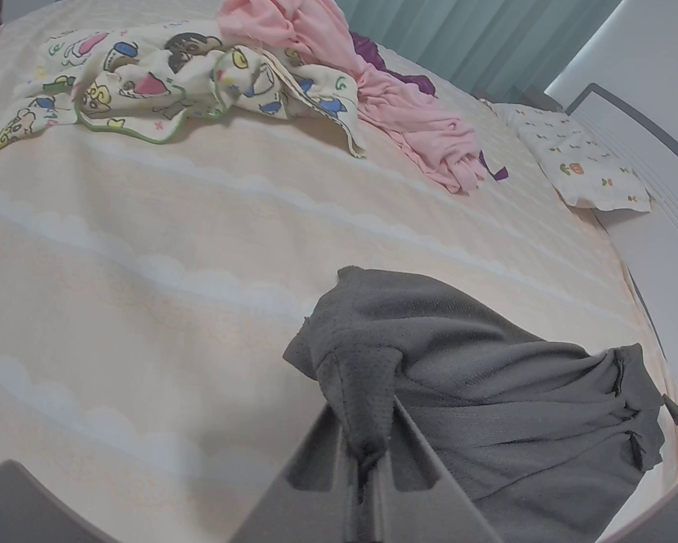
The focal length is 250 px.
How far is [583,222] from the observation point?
0.553 meters

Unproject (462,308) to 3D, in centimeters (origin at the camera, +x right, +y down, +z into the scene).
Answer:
(7.4, 2.3, 14.2)

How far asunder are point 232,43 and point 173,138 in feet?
0.295

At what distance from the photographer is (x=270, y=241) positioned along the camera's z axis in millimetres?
146

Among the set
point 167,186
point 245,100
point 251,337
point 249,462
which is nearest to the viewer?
point 249,462

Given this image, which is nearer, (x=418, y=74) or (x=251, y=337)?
(x=251, y=337)

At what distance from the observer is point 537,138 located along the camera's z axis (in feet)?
2.103

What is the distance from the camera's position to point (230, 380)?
10.3 centimetres

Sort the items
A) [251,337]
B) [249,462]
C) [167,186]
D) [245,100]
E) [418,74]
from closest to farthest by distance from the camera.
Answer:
[249,462] → [251,337] → [167,186] → [245,100] → [418,74]

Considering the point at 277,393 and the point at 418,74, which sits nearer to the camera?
the point at 277,393

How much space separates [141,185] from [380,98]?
0.884 ft

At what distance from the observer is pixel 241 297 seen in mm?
124

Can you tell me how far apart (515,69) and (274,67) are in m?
1.633

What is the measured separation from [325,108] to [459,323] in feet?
0.630

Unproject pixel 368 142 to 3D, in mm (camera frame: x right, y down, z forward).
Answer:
(30, -138, 253)

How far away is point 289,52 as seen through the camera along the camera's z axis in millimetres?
181

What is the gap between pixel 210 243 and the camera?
0.131 m

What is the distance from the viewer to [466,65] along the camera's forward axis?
1.030 meters

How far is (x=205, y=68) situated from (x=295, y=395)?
22.5 cm

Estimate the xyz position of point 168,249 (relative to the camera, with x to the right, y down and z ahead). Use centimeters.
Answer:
(-9.0, -1.1, 12.0)

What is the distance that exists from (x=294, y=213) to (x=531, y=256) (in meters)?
0.299

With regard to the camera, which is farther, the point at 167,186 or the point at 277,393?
the point at 167,186

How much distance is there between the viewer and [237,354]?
0.110 meters
